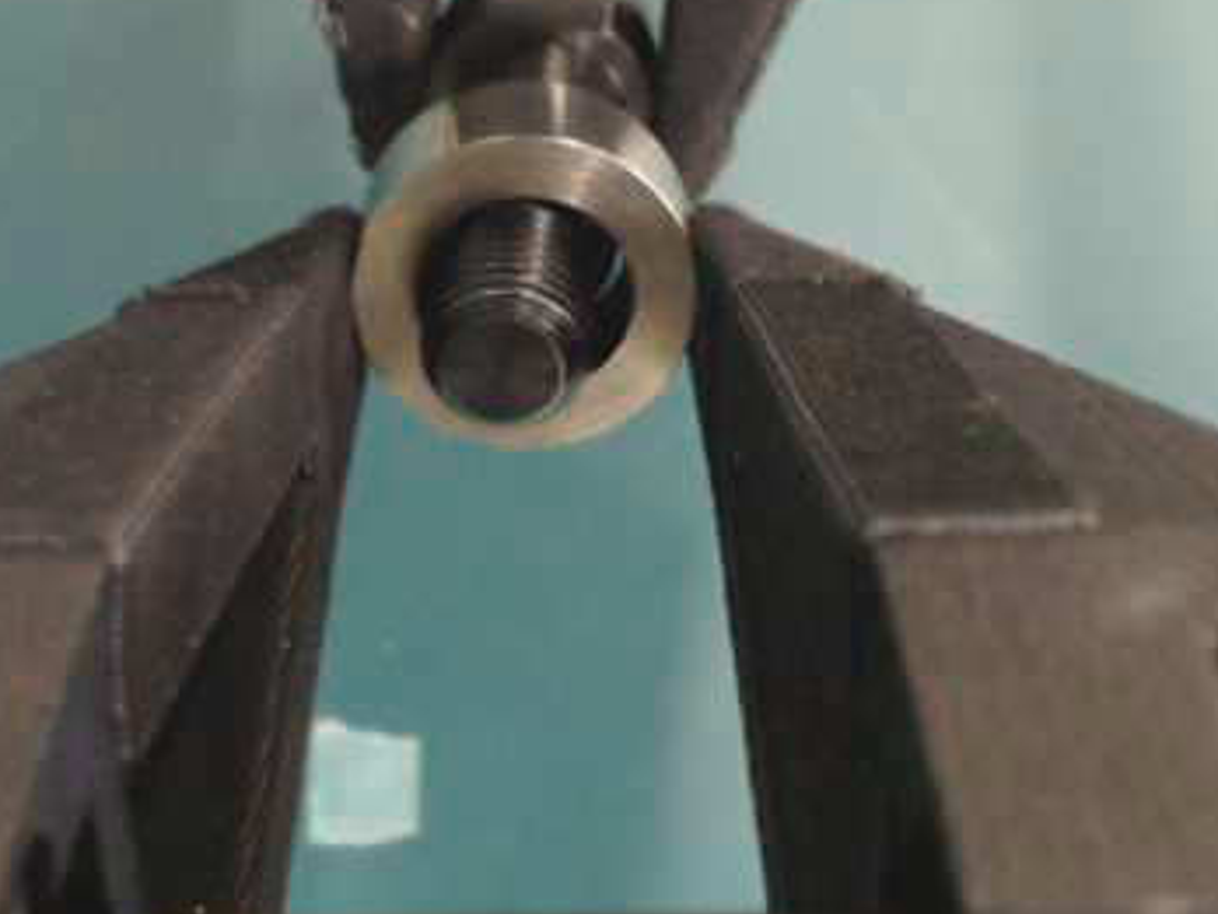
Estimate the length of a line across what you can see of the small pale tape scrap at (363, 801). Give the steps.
True span ≈ 1.3 cm
Endpoints: (358, 849), (371, 731)
Span in the image = √((371 − 358)² + (849 − 731)²) = 119 px
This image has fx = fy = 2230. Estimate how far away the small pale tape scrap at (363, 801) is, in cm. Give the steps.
Depth = focal length × true span ÷ span in the image = 2230 × 1.3 ÷ 119 = 24.4 cm
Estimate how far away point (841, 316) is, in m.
0.124
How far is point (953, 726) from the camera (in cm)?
7.4
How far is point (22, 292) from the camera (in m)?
0.272
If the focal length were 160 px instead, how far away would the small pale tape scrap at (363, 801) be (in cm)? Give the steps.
Depth = focal length × true span ÷ span in the image = 160 × 1.3 ÷ 119 = 1.7 cm
